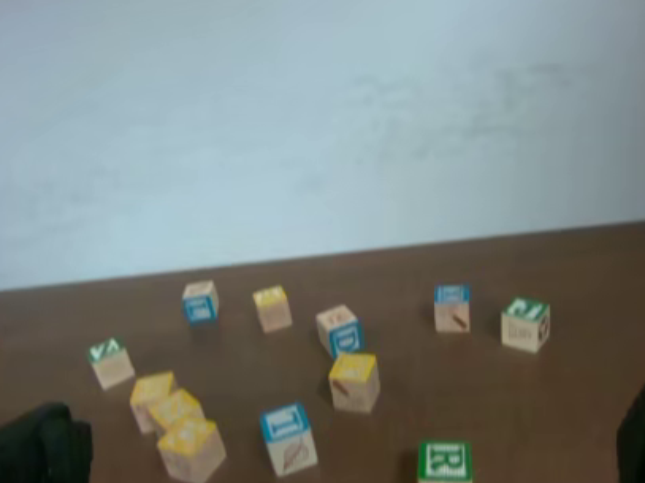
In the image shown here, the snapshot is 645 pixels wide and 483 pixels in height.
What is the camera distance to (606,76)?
0.55m

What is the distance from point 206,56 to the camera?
0.57 m

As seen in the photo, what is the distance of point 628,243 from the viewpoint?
22.20 inches

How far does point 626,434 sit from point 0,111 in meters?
0.71

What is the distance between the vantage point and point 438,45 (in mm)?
549

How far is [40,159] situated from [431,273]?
1.629ft

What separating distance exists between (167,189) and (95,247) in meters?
0.14

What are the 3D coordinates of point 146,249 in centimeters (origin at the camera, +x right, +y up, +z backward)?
(-23.3, -1.1, -68.3)

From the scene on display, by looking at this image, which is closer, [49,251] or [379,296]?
[379,296]

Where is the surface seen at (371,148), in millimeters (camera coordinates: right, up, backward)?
(57, 109, -601)

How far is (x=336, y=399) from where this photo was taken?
0.40 meters

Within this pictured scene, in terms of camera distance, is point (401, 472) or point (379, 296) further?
point (379, 296)

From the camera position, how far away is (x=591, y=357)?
40.3cm

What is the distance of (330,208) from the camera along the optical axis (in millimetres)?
637

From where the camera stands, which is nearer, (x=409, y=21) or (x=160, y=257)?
(x=409, y=21)

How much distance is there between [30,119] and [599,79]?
654 mm

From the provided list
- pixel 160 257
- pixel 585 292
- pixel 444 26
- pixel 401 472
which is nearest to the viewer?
pixel 401 472

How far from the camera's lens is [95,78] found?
0.59m

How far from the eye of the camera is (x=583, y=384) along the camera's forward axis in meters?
0.38

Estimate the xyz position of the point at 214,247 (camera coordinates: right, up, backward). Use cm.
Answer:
(-14.0, -0.8, -67.4)

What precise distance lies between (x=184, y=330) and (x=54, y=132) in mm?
299

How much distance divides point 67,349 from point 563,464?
485 millimetres

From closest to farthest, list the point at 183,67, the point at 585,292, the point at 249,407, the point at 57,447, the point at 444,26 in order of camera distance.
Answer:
the point at 57,447
the point at 249,407
the point at 585,292
the point at 444,26
the point at 183,67
